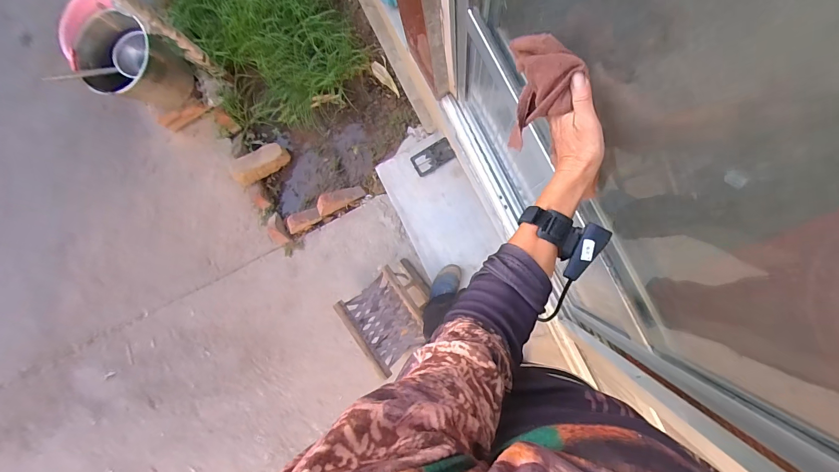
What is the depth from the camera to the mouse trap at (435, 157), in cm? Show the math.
Edge pixels: (414, 168), (451, 146)
Real size across the line of sight ≈ 16.2 cm
Size in pixels = √((451 − 414)² + (168 − 146)²) = 43 px
Focal length ≈ 350 px
Distance from the camera = focal length × real size / size in pixels = 350 × 16.2 / 43 = 131.9 cm
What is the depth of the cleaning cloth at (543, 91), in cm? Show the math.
Edge pixels: (520, 36), (519, 149)
Real size across the line of sight ≈ 13.7 cm
Size in pixels = √((520 − 519)² + (149 − 36)²) = 113 px
Distance from the camera = focal length × real size / size in pixels = 350 × 13.7 / 113 = 42.4 cm
